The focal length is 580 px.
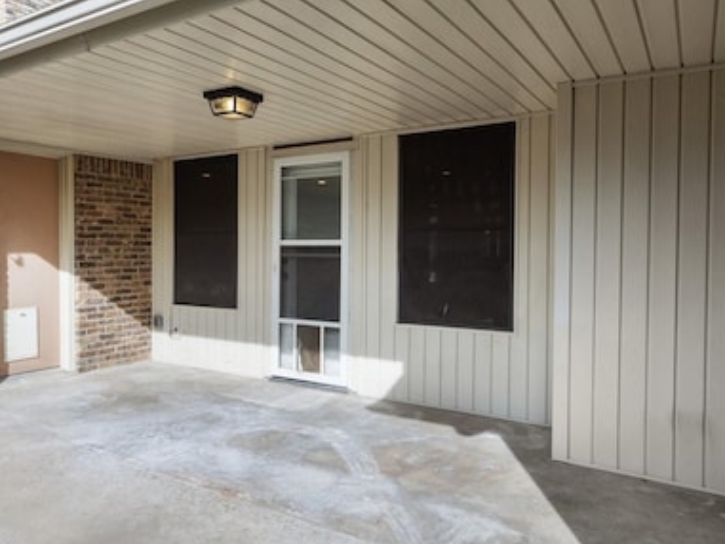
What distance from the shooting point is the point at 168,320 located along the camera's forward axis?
21.2 feet

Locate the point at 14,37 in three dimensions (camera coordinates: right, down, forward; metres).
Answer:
(-1.80, -1.21, 2.79)

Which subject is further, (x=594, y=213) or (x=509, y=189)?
(x=509, y=189)

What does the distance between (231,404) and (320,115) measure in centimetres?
247

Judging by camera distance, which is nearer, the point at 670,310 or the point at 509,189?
the point at 670,310

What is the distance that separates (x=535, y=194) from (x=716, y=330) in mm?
1554

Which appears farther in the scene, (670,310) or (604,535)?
(670,310)

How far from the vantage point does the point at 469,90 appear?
149 inches

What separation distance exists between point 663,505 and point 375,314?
2563mm

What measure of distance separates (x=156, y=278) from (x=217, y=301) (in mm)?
962

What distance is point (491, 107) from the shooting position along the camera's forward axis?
426 cm

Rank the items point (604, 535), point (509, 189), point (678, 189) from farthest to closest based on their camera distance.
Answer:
point (509, 189)
point (678, 189)
point (604, 535)

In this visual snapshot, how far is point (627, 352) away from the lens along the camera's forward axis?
11.6 ft

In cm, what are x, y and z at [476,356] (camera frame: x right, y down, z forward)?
(88, 66, 472)

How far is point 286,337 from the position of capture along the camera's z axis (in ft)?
18.8

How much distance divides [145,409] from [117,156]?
2929mm

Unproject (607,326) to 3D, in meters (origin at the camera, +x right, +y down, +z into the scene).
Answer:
(1.41, 0.31, 3.58)

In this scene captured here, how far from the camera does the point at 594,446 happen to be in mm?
3663

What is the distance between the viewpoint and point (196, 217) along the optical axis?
6.20 m

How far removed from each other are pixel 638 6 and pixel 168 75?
7.83 ft

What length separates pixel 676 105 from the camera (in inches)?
133

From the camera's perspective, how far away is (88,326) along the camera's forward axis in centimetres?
580

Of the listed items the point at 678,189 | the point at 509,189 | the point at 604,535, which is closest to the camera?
the point at 604,535
